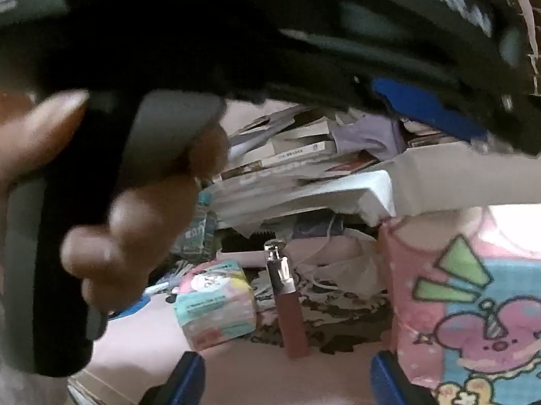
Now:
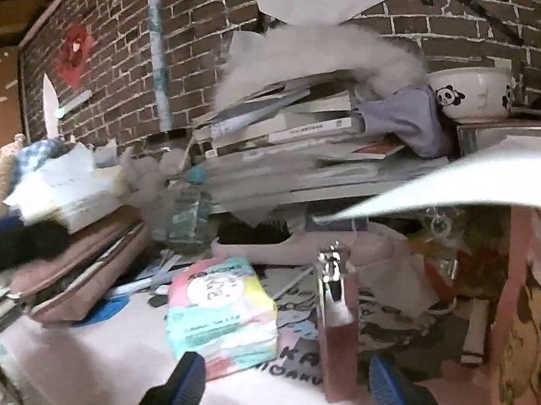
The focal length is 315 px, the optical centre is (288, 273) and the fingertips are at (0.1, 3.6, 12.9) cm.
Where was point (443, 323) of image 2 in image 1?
[389, 303]
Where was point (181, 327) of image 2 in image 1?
[184, 305]
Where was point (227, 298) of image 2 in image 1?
[217, 285]
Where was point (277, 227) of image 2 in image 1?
[266, 237]
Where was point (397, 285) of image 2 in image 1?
[358, 277]
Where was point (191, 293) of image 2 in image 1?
[193, 284]
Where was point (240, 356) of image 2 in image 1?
[228, 328]
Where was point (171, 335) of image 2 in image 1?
[177, 311]
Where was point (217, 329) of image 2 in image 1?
[209, 305]
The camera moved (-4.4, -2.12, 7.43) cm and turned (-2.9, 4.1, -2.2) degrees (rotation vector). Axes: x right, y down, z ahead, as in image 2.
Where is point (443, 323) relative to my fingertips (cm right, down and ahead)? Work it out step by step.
Same point in image 1: (389, 303)
Lens distortion: too large to triangulate
Depth by eye: about 22.1 cm
Right of the camera: about 12.0 cm
Down from the camera: about 3.8 cm
From the fingertips = (right, down, depth) - fingertips = (12.0, 3.8, 22.1) - (0.1, 3.6, 12.9) = (11.9, 0.2, 9.2) cm
Between the fingers? no
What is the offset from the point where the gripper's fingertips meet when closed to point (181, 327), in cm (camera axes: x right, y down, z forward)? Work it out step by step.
Same point in image 1: (184, 305)
Lens distortion: small
Corrected for the turn = (184, 305) rotated by (2.9, -4.1, 2.2) degrees = (158, 285)
Parallax in y = 285 - 327 = -42 px
Pixels from centre = 285 - 273 = 12 px
Depth = (focal length * move down - pixels from centre * move ahead) / parallax = (315 * (-2.12) - 12 * 7.43) / (-42) = (-667.8 - 89.16) / (-42) = -756.96 / (-42) = 18.0 cm
Right of the camera: about -6.4 cm
Down from the camera: about 3.2 cm
From the fingertips = (right, down, depth) - fingertips = (-6.4, 3.2, 18.0) - (0.1, 3.6, 12.9) = (-6.5, -0.4, 5.1) cm
Between the fingers? no
